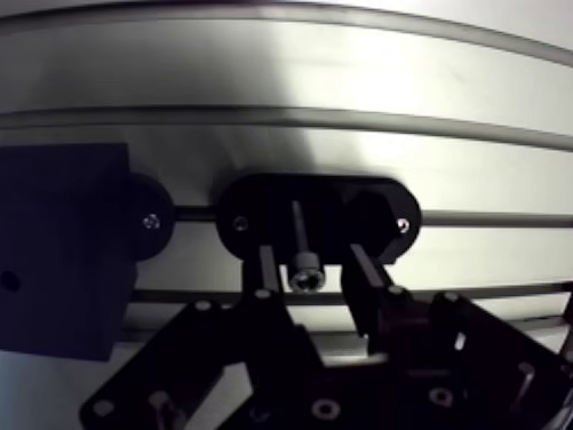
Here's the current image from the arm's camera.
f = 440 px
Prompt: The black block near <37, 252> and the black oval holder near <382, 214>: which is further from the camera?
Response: the black oval holder

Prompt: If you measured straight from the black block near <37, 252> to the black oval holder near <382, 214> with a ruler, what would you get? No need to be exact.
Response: roughly 150 mm

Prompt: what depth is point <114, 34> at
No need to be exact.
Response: roughly 176 mm

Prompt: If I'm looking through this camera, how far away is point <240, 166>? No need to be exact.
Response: roughly 209 mm

